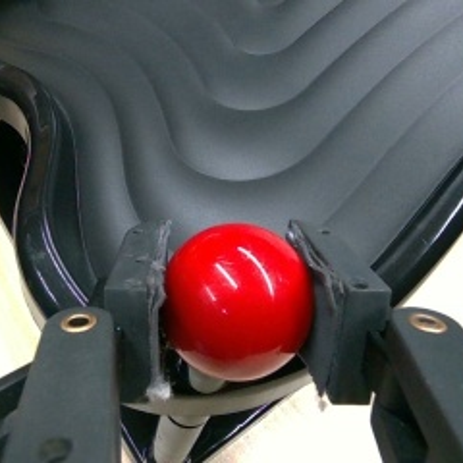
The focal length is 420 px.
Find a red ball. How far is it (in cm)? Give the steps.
Pixel: (238, 276)
Edge pixels: (238, 224), (238, 381)
Span in the image = 381 − 224 = 157 px
Physical span ≈ 3.1 cm
Distance from the camera = focal length × physical span ÷ span in the image = 420 × 3.1 ÷ 157 = 8.3 cm
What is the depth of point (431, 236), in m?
0.11
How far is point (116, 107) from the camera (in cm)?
19.0
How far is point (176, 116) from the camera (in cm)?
18.4
